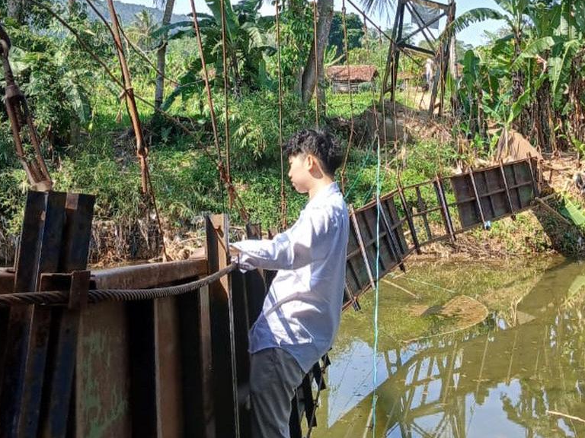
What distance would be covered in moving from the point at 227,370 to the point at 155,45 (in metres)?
14.6

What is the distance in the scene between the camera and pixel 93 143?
13.9 m

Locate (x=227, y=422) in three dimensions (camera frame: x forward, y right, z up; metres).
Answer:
(2.58, -0.23, -0.73)

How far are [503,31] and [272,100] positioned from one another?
5.89 m

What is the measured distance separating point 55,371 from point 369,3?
15.2m

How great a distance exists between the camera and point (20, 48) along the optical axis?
14.1m

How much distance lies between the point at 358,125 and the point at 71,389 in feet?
50.7

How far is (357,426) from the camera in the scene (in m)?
5.25

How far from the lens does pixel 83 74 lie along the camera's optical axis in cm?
1356

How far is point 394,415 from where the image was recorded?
217 inches

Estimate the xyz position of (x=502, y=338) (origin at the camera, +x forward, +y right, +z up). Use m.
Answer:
(7.49, 2.23, -1.27)

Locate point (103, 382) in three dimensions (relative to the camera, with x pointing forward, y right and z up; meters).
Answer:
(1.76, -0.46, -0.40)

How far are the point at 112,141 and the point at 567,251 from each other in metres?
9.39

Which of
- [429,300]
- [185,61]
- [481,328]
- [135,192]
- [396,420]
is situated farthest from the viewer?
[185,61]

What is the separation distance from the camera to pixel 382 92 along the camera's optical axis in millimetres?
9349

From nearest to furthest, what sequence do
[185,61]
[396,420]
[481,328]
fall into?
[396,420], [481,328], [185,61]

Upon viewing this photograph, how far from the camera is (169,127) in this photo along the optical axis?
1595cm

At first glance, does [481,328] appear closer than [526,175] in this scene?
Yes

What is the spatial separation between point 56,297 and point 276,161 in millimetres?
13285

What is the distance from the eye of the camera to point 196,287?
2.19 m

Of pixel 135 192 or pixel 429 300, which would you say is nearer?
pixel 429 300

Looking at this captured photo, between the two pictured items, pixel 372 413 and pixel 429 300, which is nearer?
pixel 372 413

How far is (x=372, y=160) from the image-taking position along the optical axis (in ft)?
50.4
